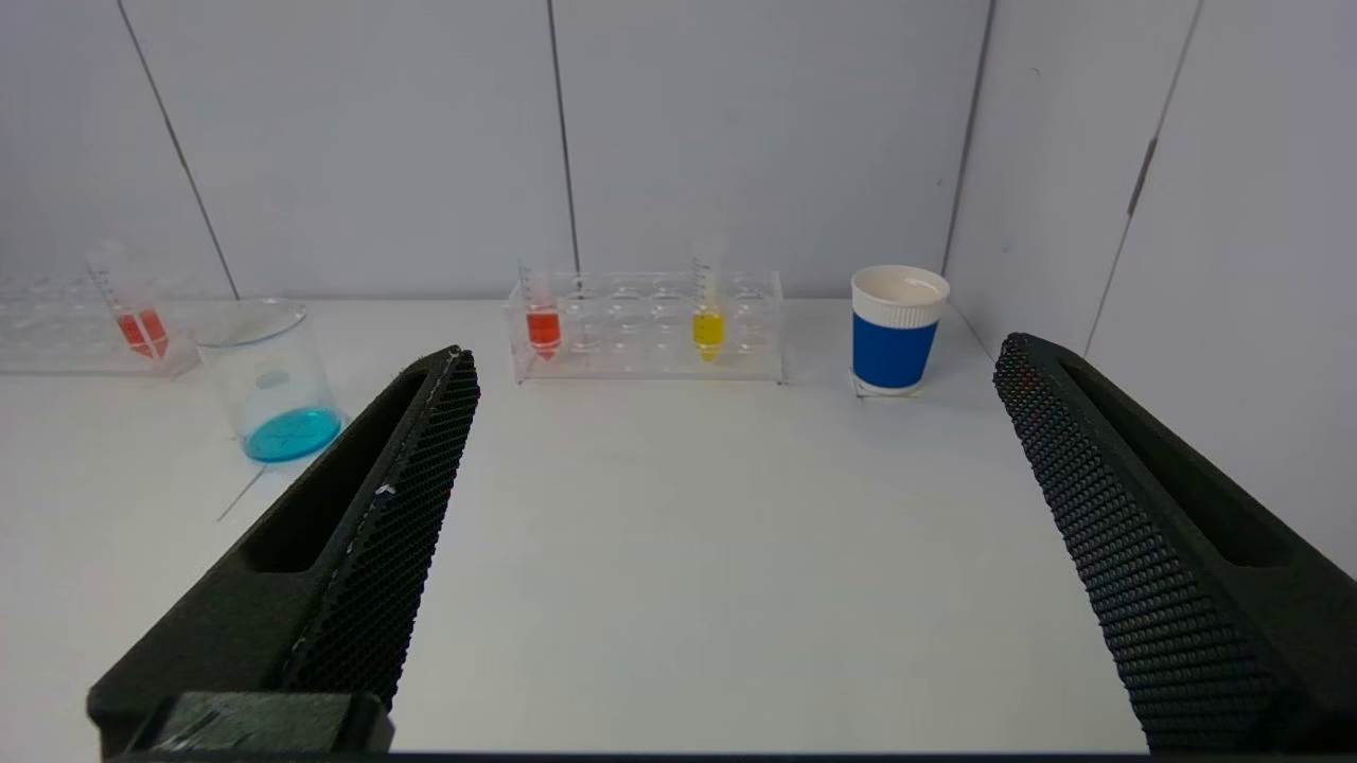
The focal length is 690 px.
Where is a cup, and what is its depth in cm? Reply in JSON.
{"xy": [897, 289], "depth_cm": 57.3}
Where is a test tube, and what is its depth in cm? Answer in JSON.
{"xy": [714, 245], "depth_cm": 73.5}
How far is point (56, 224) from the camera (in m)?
0.742
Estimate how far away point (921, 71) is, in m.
0.642
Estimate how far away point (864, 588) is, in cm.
40.7
